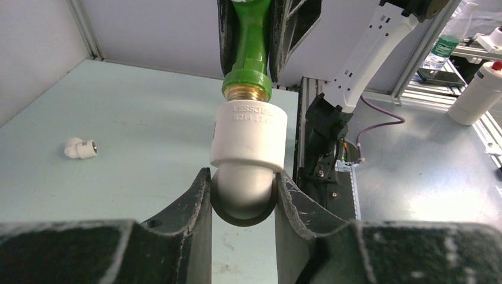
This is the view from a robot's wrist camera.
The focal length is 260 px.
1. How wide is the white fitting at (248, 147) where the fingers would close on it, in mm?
34
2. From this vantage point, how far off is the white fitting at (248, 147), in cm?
11.4
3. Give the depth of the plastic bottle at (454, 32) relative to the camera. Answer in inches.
33.2
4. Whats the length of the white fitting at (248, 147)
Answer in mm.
55
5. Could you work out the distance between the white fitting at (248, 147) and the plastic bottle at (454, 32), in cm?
106.1
